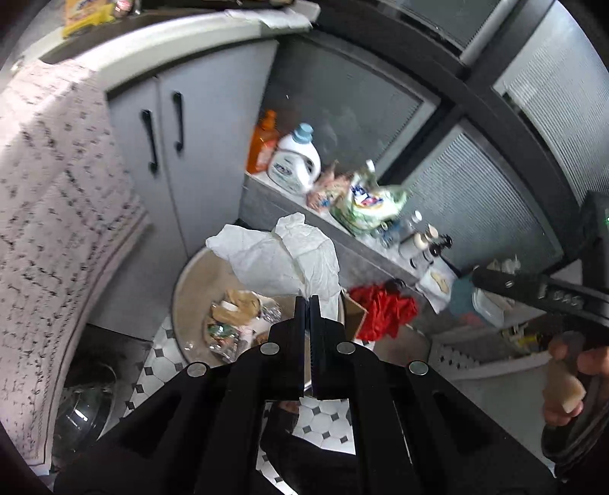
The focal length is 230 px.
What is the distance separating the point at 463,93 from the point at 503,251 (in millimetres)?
663

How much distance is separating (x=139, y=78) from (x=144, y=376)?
3.261 ft

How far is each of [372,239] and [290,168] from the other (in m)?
0.394

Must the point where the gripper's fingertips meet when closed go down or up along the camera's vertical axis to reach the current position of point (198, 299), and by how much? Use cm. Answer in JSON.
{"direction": "down", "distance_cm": 5.8}

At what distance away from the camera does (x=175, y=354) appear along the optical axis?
2.510ft

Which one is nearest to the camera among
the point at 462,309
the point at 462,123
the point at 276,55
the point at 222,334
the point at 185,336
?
the point at 185,336

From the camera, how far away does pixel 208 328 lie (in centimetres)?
41.5

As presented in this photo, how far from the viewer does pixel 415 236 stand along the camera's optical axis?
0.778m

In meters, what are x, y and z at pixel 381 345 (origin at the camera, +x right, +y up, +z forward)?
(0.394, -0.517, 1.073)

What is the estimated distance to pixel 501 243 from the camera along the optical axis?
683 mm

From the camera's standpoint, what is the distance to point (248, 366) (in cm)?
6.7

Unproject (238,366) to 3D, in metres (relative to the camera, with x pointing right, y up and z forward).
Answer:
(-0.021, -0.040, 0.067)

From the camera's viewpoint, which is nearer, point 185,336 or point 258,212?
point 185,336

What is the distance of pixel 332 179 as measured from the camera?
0.717m

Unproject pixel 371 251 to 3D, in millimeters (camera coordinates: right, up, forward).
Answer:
(251, -26, 851)

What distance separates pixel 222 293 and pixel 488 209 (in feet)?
2.820

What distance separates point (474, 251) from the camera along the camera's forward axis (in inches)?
30.74

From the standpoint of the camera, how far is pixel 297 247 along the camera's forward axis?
0.143 m

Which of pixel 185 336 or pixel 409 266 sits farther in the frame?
pixel 409 266

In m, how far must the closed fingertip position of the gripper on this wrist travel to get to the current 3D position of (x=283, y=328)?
0.037

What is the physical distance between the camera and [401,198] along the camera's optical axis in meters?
0.674

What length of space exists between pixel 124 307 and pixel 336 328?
0.566 m

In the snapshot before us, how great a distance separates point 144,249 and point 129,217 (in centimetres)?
15.5

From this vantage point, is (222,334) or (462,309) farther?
(462,309)

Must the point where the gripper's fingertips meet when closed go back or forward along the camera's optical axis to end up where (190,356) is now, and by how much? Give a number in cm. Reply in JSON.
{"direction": "forward", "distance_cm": 11.0}

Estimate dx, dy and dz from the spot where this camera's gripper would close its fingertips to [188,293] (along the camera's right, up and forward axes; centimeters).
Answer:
(-16.5, -3.5, 17.0)

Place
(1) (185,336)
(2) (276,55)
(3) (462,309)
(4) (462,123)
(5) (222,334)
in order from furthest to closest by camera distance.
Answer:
(3) (462,309), (2) (276,55), (4) (462,123), (5) (222,334), (1) (185,336)
